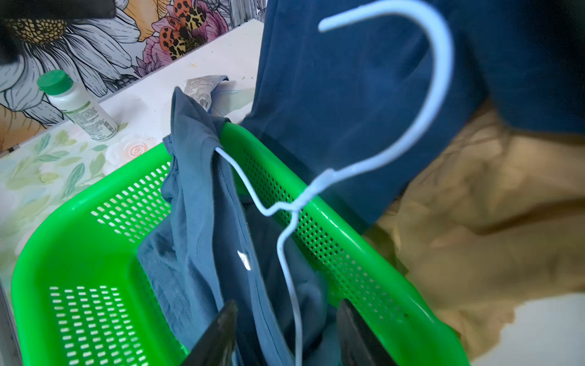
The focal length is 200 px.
is the spot at pixel (286, 116) closer than 200 mm to the camera
True or false? False
is the spot at pixel (233, 192) closer than 270 mm to the camera
True or false? True
is the spot at pixel (200, 211) closer than 400 mm to the camera
True or false? True
